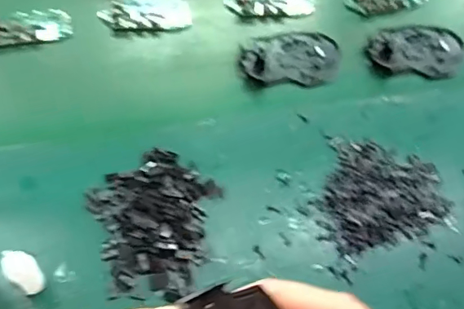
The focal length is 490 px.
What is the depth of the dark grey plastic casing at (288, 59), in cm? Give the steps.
Opposite edges: (237, 59), (340, 59)
Real size: about 11.5 cm
Apparent size = 340 - 237 = 103 px
Depth = focal length * real size / apparent size = 490 * 11.5 / 103 = 54.7 cm
